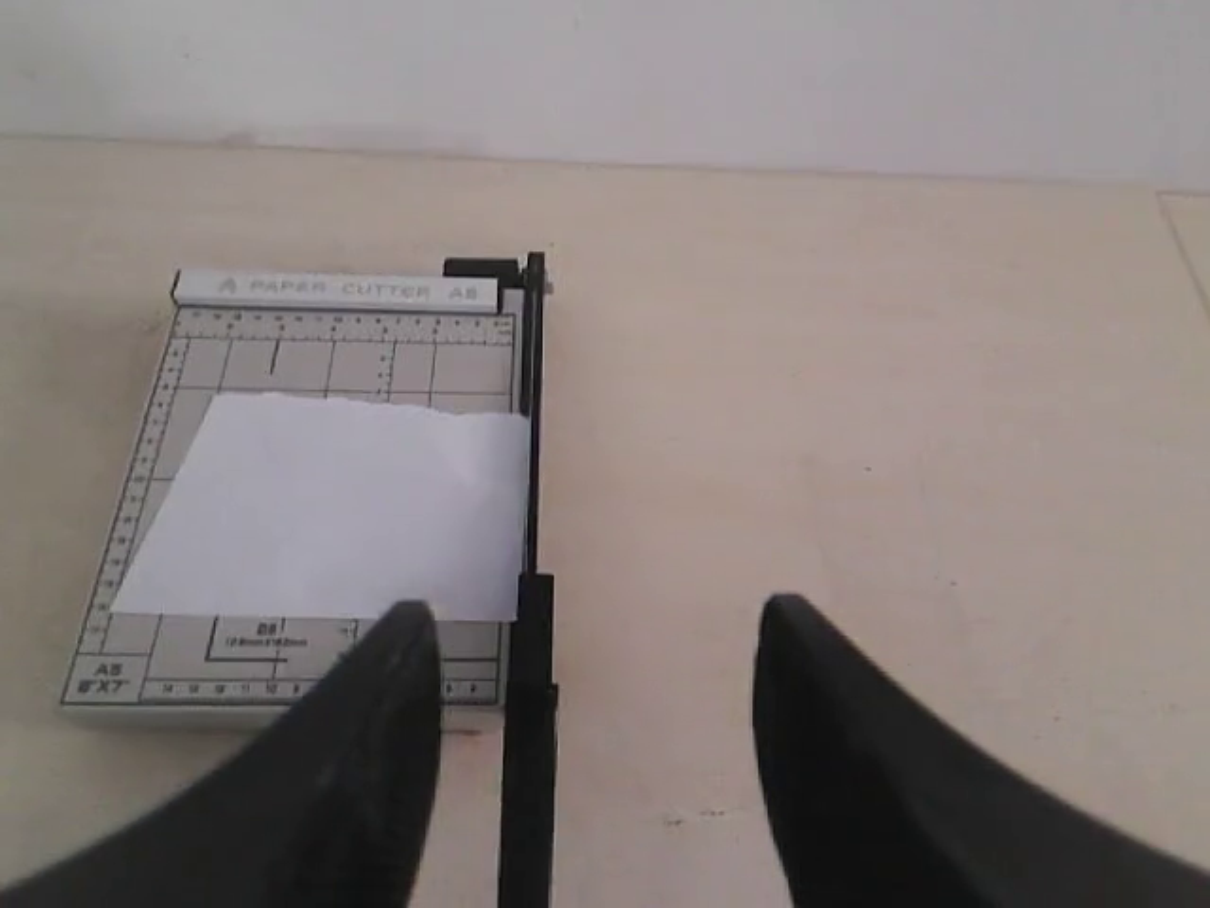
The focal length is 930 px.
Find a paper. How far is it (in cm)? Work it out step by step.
Position in the image: (309, 509)
Endpoints: (165, 502), (524, 515)
Span in pixels = sqrt((524 - 165)**2 + (515 - 502)**2) = 359 px
Actual span ~ 16.0 cm
Depth = focal length * actual span / span in pixels = 930 * 16.0 / 359 = 41.4 cm
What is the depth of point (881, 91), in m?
0.549
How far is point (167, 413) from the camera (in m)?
0.445
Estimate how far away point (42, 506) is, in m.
0.456
